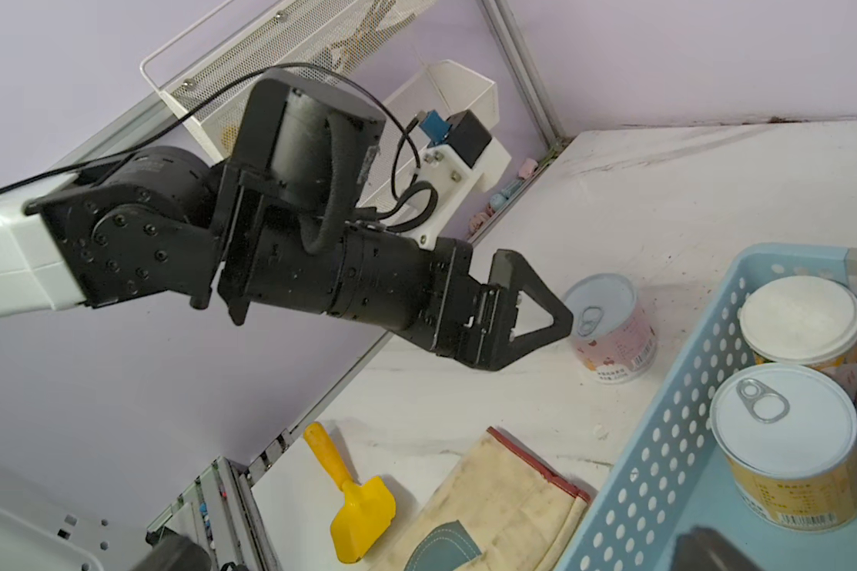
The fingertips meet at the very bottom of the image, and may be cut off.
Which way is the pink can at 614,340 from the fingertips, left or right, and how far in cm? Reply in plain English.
Just about 15.2 centimeters right.
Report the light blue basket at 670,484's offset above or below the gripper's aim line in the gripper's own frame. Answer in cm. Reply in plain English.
Go 19.5 centimeters down.
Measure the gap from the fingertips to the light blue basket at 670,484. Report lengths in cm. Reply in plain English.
31.7 centimeters in a straight line.
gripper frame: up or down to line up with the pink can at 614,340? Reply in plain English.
Move down.
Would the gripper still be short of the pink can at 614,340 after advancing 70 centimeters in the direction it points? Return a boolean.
false
